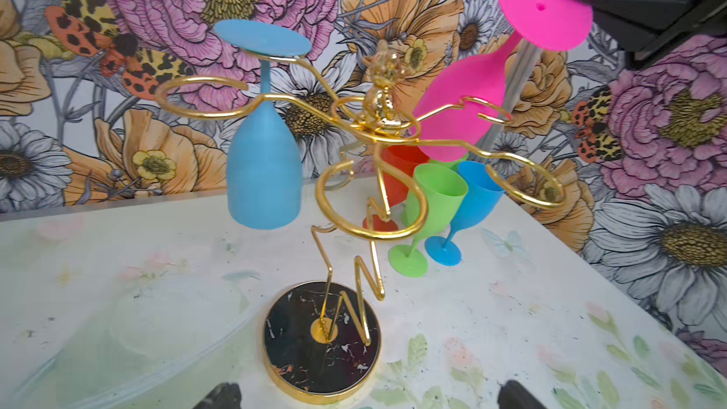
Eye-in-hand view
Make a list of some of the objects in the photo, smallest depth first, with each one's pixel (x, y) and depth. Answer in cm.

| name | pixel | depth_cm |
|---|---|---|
| gold wine glass holder | [373, 118] | 20.8 |
| blue plastic goblet | [264, 168] | 28.6 |
| blue plastic goblet | [483, 194] | 45.9 |
| green plastic goblet | [444, 190] | 48.7 |

